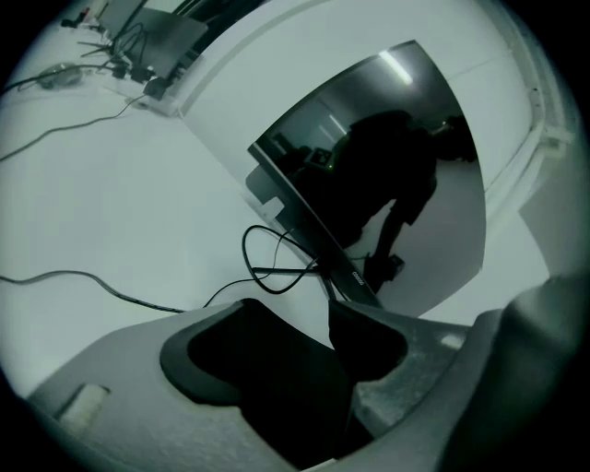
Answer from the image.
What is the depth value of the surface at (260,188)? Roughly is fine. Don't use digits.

three hundred fifteen millimetres

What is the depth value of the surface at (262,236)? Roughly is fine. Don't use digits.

two hundred eighty-three millimetres

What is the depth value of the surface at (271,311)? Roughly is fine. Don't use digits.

one hundred ninety-four millimetres

